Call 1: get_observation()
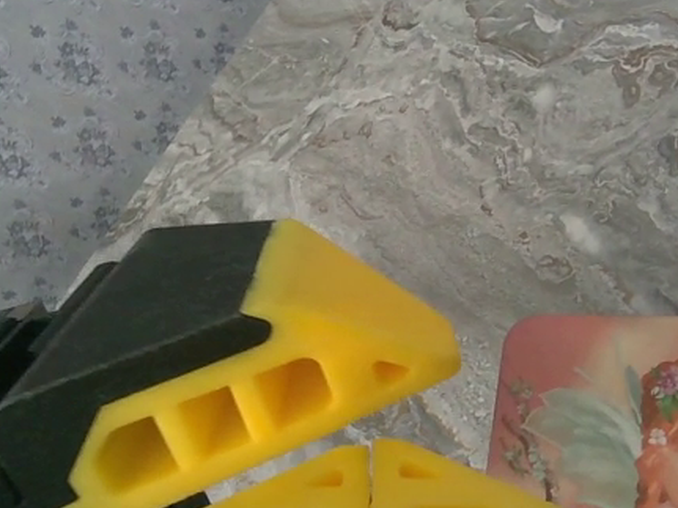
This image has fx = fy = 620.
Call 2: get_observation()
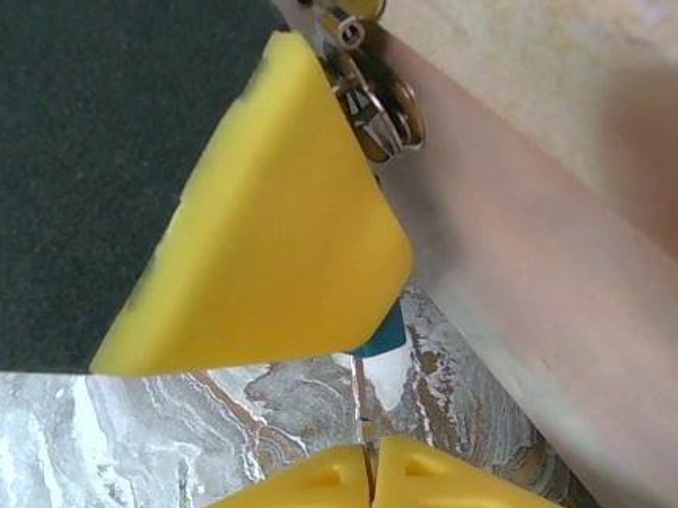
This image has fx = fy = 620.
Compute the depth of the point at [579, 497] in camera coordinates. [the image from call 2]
~11.9 cm
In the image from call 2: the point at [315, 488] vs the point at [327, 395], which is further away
the point at [327, 395]
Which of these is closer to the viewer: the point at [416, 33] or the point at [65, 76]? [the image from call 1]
the point at [416, 33]
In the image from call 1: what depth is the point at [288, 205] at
~48.5 cm
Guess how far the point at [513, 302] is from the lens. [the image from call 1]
~34.7 cm
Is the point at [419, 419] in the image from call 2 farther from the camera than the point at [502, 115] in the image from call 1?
no
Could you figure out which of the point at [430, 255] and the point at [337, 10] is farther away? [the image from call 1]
the point at [337, 10]
